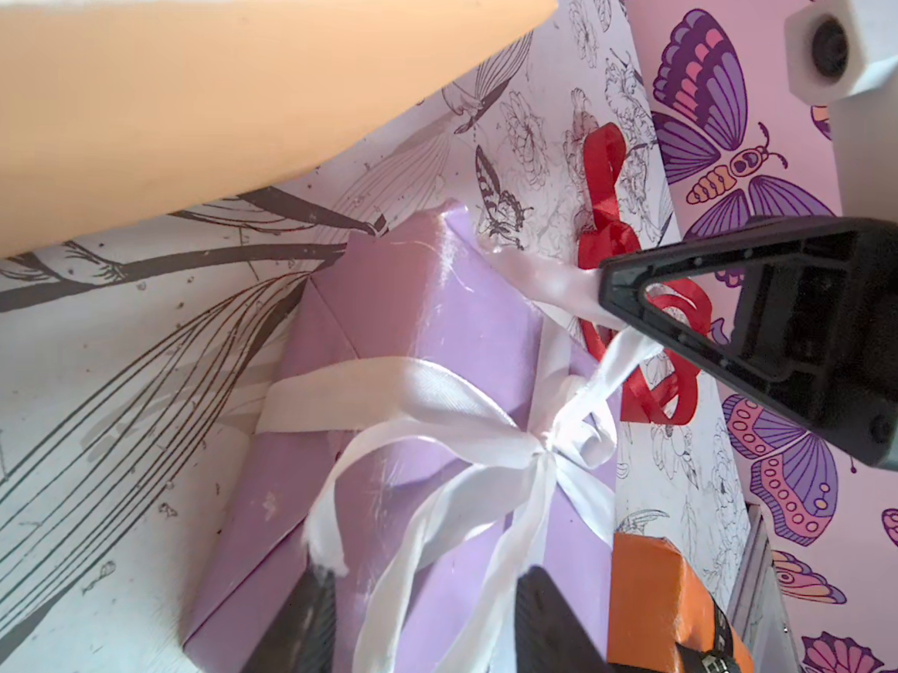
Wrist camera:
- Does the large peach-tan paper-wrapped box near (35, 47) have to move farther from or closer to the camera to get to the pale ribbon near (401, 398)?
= farther
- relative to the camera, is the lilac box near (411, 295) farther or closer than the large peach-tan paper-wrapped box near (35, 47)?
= farther
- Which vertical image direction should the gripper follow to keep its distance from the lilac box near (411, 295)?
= down
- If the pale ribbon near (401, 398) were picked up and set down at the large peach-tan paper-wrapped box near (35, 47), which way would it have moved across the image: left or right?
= left
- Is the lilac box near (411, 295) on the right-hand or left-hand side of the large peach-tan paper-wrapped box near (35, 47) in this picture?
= right
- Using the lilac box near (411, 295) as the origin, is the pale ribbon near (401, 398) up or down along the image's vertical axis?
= down
